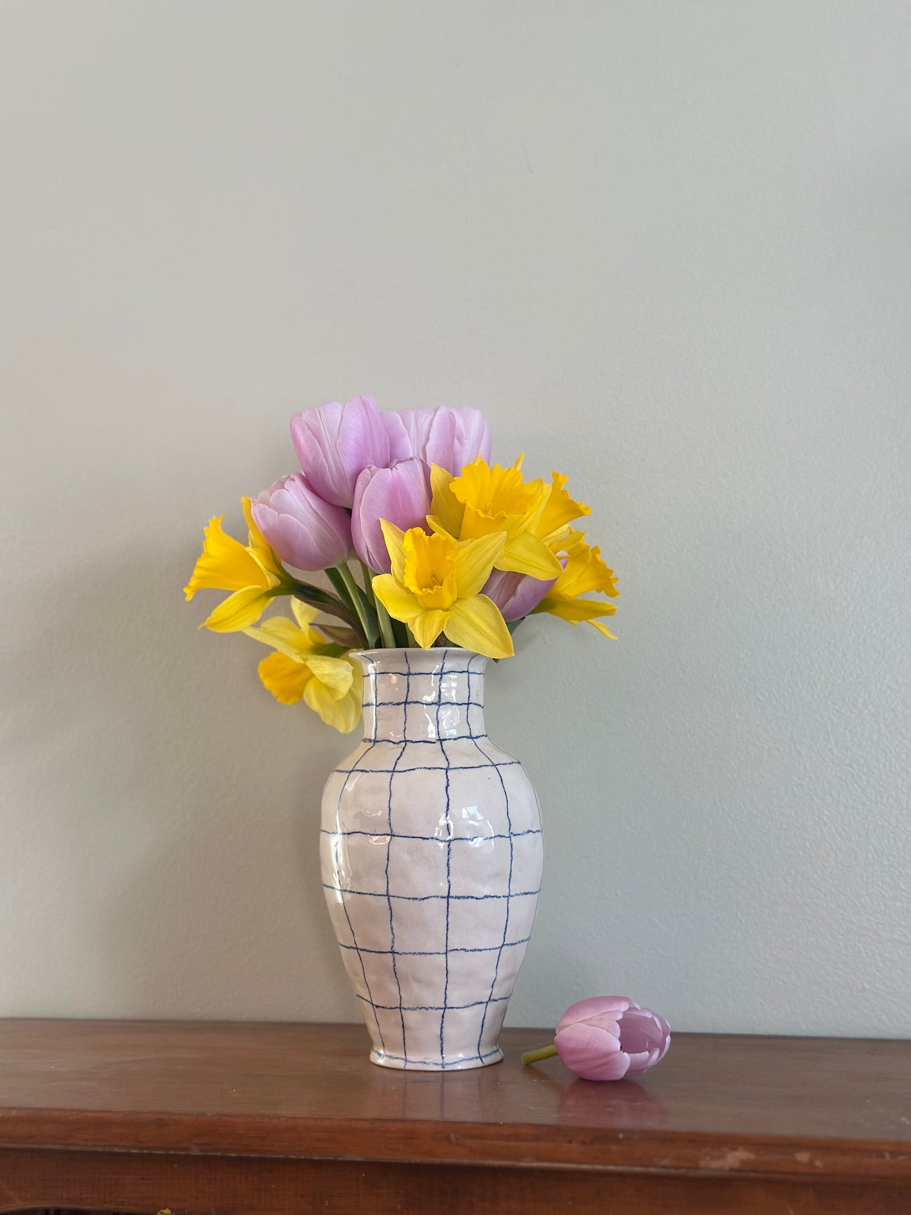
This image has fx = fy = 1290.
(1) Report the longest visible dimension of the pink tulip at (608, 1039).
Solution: around 8.7 centimeters
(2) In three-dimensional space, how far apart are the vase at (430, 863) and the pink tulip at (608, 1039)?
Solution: around 14.3 centimeters
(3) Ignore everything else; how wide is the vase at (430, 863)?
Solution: around 13.0 centimeters
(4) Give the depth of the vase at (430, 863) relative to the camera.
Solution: around 76.4 centimeters
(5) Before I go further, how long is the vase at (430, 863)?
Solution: around 25.4 centimeters
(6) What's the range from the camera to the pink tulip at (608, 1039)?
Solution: around 74.8 centimeters
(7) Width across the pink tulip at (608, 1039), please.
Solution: around 4.9 centimeters
